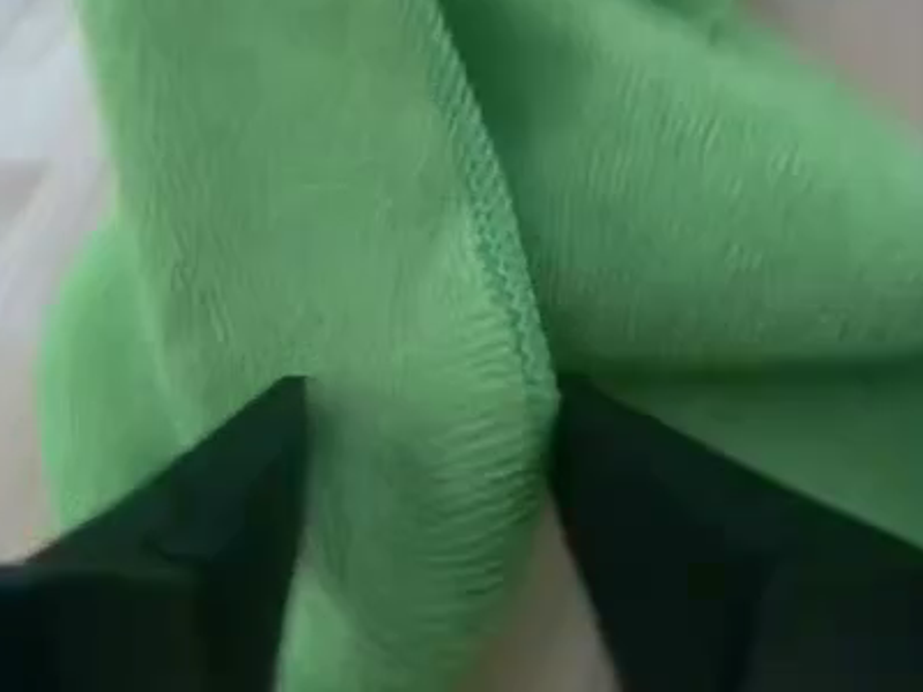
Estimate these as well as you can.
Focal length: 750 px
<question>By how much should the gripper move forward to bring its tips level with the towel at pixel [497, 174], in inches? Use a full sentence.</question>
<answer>Counting only the direction the gripper points, the towel at pixel [497, 174] is ahead of the jaw tips by 0.3 inches.</answer>
